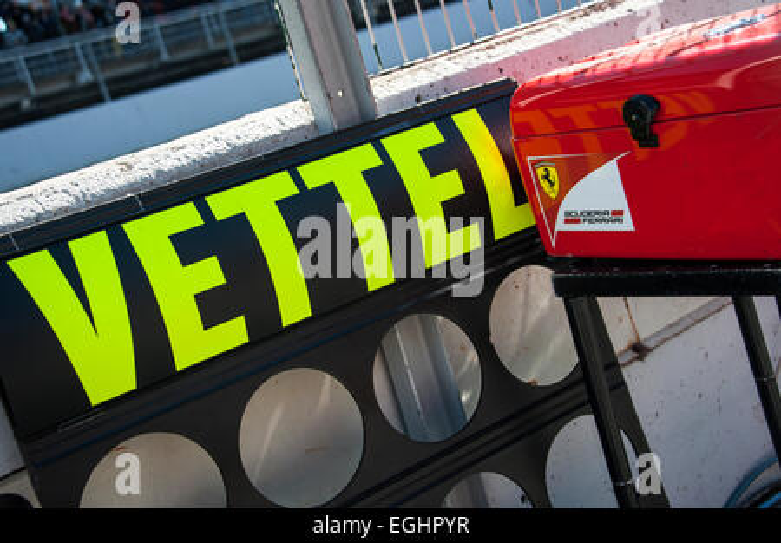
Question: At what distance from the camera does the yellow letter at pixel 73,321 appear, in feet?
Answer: 6 ft

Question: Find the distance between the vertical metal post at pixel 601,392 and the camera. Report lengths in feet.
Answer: 7 ft

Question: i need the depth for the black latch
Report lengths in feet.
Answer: 6 ft

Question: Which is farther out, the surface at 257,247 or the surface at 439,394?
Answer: the surface at 439,394

